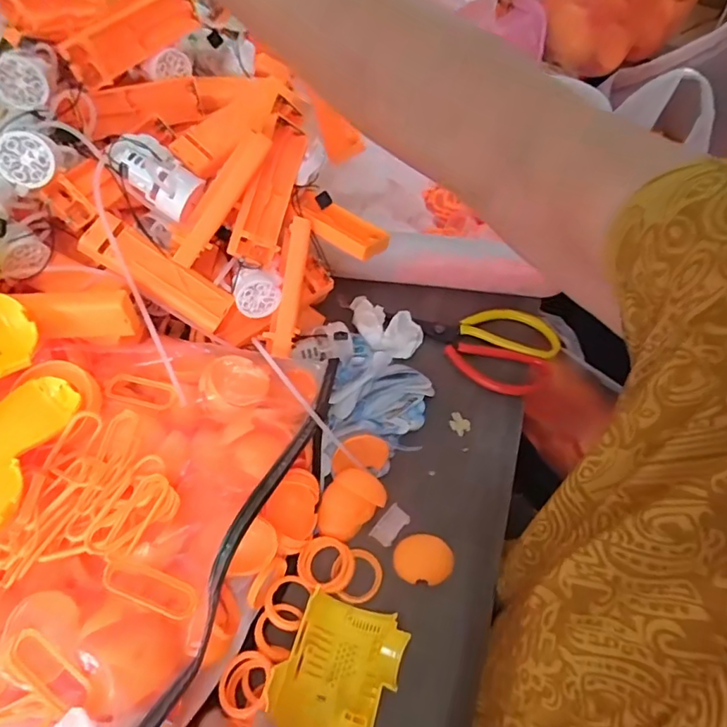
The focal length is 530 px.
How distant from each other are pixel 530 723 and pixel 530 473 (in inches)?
18.45

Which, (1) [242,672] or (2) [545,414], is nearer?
(1) [242,672]

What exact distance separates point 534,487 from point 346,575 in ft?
1.310

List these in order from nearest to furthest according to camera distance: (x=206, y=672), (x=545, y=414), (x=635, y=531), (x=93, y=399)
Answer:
(x=635, y=531)
(x=206, y=672)
(x=93, y=399)
(x=545, y=414)

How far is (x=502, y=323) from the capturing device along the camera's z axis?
1.648 feet

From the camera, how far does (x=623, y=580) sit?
231mm

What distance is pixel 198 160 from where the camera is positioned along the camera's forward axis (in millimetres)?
398

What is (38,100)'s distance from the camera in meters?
0.382

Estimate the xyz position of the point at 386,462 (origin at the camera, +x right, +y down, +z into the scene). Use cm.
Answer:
(1.8, 7.6, 40.7)

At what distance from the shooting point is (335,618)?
1.150ft

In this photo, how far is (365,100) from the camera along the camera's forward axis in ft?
0.897

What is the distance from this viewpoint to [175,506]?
326 mm

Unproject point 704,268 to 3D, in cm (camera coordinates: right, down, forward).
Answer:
(13.7, -3.8, 21.3)

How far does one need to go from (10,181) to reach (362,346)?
282 millimetres

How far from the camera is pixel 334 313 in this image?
50.9 cm

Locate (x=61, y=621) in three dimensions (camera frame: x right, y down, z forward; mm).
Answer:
(-162, 138, 284)

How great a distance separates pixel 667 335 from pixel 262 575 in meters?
0.268

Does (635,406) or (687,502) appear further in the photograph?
(635,406)

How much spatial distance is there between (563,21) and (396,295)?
54.0cm

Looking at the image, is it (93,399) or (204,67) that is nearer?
(93,399)

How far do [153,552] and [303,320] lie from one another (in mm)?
227

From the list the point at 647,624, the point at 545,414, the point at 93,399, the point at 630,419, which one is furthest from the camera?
the point at 545,414

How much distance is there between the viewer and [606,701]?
215mm
